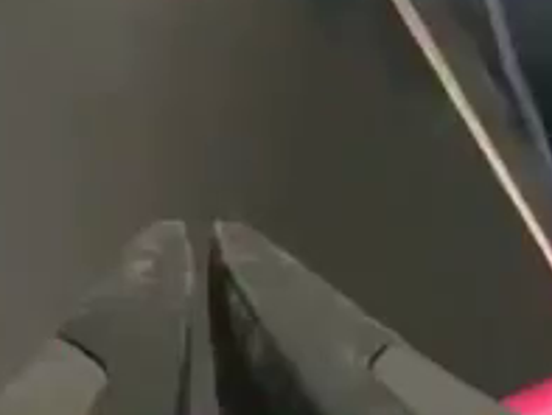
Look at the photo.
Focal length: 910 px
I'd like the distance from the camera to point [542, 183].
0.373 metres
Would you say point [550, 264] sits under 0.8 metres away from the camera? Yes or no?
Yes
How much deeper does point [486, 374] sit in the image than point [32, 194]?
0.046 metres
